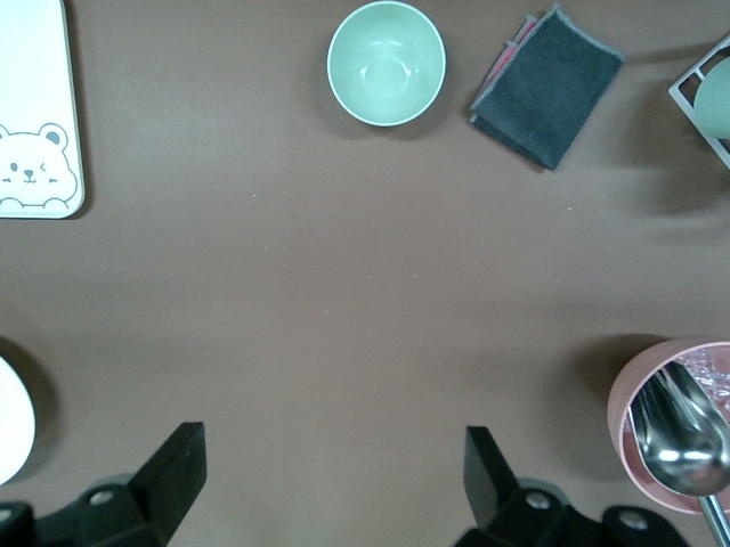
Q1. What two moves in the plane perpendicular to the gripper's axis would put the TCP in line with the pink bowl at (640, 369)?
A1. Right 306 millimeters and down 77 millimeters.

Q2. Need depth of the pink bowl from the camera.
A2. Around 469 millimeters.

